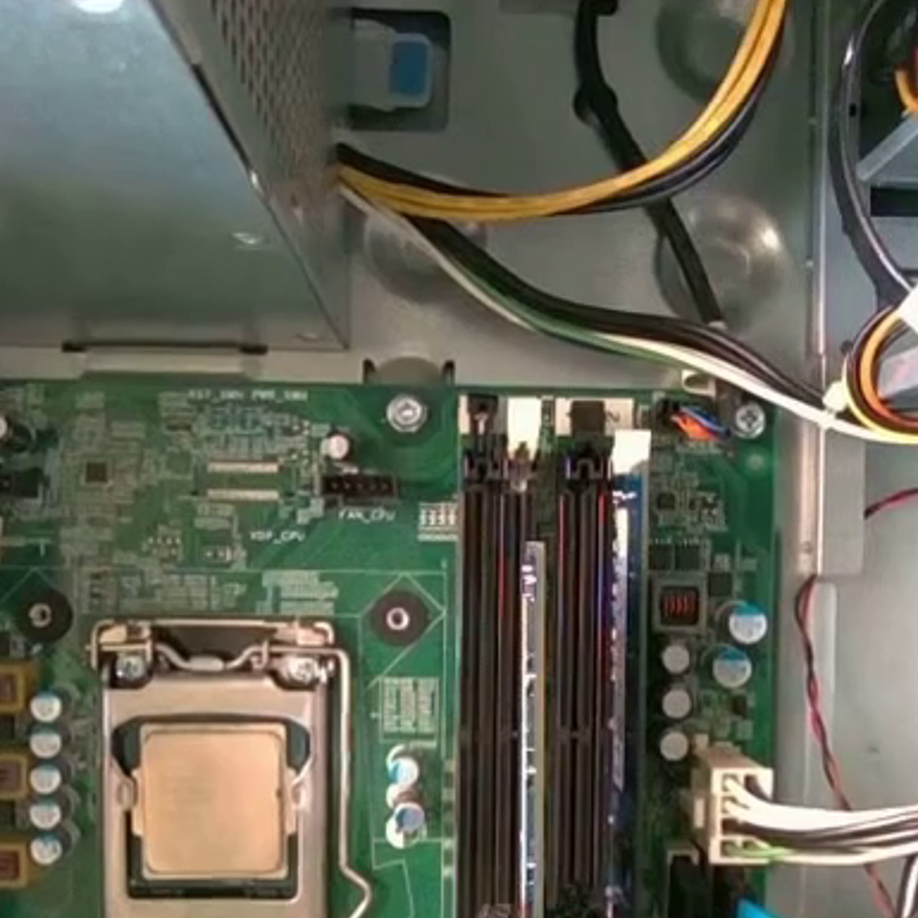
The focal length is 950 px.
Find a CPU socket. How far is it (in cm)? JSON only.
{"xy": [227, 721], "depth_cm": 19.7}
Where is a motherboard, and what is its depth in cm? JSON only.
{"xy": [158, 709], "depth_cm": 19.6}
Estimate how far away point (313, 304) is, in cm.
16.9
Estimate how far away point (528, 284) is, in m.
0.194
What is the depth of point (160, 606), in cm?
20.0
